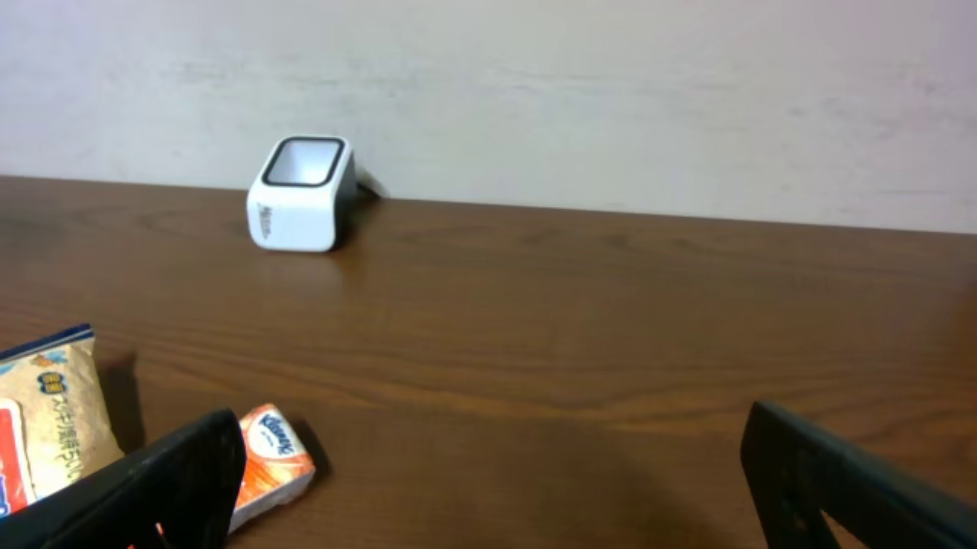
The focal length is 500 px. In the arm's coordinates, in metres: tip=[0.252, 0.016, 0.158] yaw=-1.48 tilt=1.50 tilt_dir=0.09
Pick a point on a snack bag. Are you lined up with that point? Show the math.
Snack bag: pixel (49, 375)
Spot straight below the gripper: below the picture
Offset right in the picture ≈ -0.256 m
Offset up in the picture ≈ 0.154 m
Picture right, in the arm's axes = (cos(yaw), sin(yaw)) = (cos(-1.48), sin(-1.48)) = (0.091, -0.996)
Picture up, in the arm's axes = (-sin(yaw), cos(yaw)) = (0.996, 0.091)
Move = offset right × picture right + offset up × picture up = -0.256 × (0.091, -0.996) + 0.154 × (0.996, 0.091) = (0.130, 0.269) m
New position = tip + move = (0.252, 0.016) + (0.130, 0.269) = (0.382, 0.285) m
Distance to move = √(0.130² + 0.269²) = 0.299 m
Lined up (within 0.02 m)? 0.299 ≥ 0.02, so no
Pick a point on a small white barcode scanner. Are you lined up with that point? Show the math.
Small white barcode scanner: pixel (303, 189)
Spot straight below the gripper: below the picture
Offset right in the picture ≈ -0.179 m
Offset up in the picture ≈ 0.388 m
Picture right, in the arm's axes = (cos(yaw), sin(yaw)) = (cos(-1.48), sin(-1.48)) = (0.091, -0.996)
Picture up, in the arm's axes = (-sin(yaw), cos(yaw)) = (0.996, 0.091)
Move = offset right × picture right + offset up × picture up = -0.179 × (0.091, -0.996) + 0.388 × (0.996, 0.091) = (0.370, 0.214) m
New position = tip + move = (0.252, 0.016) + (0.370, 0.214) = (0.622, 0.230) m
Distance to move = √(0.370² + 0.214²) = 0.427 m
Lined up (within 0.02 m)? 0.427 ≥ 0.02, so no
